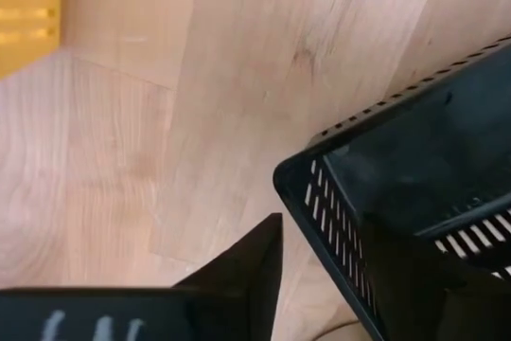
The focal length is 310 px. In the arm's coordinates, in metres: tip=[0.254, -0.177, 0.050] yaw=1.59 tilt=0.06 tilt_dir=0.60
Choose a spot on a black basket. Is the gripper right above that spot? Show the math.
Black basket: at (460, 159)
Where the gripper would land: (310, 168)
Offset right in the picture ≈ 0.075 m
Offset up in the picture ≈ 0.006 m
Picture right, in the arm's axes = (cos(yaw), sin(yaw)) = (cos(1.59), sin(1.59)) = (-0.019, 1.000)
Picture up, in the arm's axes = (-sin(yaw), cos(yaw)) = (-1.000, -0.019)
Move = offset right · picture right + offset up · picture up = 0.075 · (-0.019, 1.000) + 0.006 · (-1.000, -0.019) = (-0.007, 0.075) m
Target = tip + move = (0.254, -0.177) + (-0.007, 0.075) = (0.247, -0.102) m
Distance to move = √((-0.007)² + 0.075²) = 0.075 m
Lined up (within 0.02 m)? 0.075 ≥ 0.02, so no
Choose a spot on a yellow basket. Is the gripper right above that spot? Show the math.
Yellow basket: at (23, 19)
Where the gripper would land: (310, 168)
Offset right in the picture ≈ -0.104 m
Offset up in the picture ≈ 0.068 m
Picture right, in the arm's axes = (cos(yaw), sin(yaw)) = (cos(1.59), sin(1.59)) = (-0.019, 1.000)
Picture up, in the arm's axes = (-sin(yaw), cos(yaw)) = (-1.000, -0.019)
Move = offset right · picture right + offset up · picture up = -0.104 · (-0.019, 1.000) + 0.068 · (-1.000, -0.019) = (-0.066, -0.105) m
Target = tip + move = (0.254, -0.177) + (-0.066, -0.105) = (0.188, -0.282) m
Distance to move = √((-0.066)² + (-0.105)²) = 0.124 m
Lined up (within 0.02 m)? 0.124 ≥ 0.02, so no
